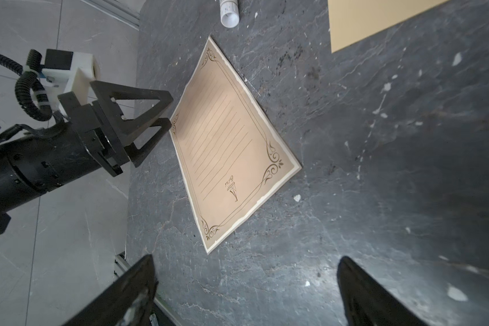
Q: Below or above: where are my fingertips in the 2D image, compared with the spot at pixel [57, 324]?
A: above
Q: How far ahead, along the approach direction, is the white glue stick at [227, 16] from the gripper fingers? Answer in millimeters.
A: 249
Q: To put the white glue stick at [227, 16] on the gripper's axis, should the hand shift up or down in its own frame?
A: up
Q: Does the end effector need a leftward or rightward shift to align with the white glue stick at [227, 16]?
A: left
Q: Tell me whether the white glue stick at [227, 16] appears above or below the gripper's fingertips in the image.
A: above
